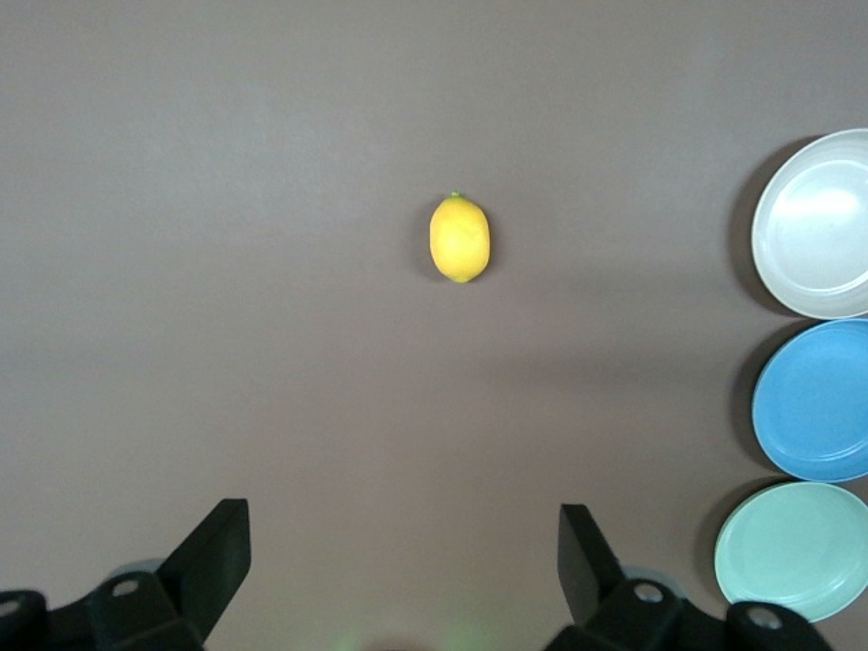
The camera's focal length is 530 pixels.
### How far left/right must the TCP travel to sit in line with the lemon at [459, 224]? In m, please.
Just about 0.030 m to the right.

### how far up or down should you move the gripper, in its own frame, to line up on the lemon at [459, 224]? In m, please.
It's 0.137 m up.

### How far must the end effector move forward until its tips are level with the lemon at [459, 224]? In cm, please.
That'd be 37.5 cm.

